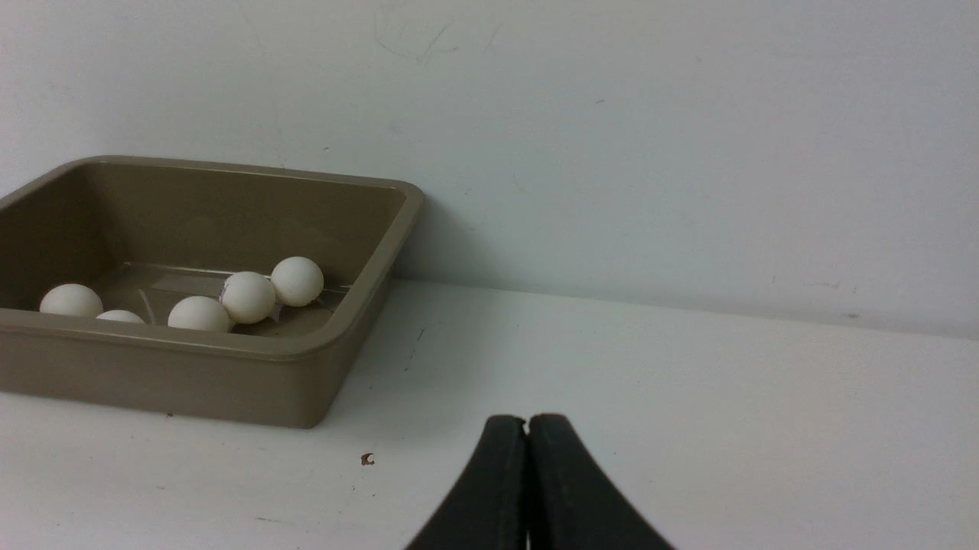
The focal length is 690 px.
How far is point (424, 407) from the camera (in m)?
0.48
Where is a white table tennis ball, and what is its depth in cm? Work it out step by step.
Location: (297, 276)
Edge pixels: (275, 292), (320, 269)
Size in the image = √((320 − 275)² + (292 − 269)²) = 51 px
Physical size ≈ 3.8 cm
Distance = focal length × physical size / size in the image = 690 × 3.8 / 51 = 51.4 cm
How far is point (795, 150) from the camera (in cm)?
50.6
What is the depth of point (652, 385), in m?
0.50
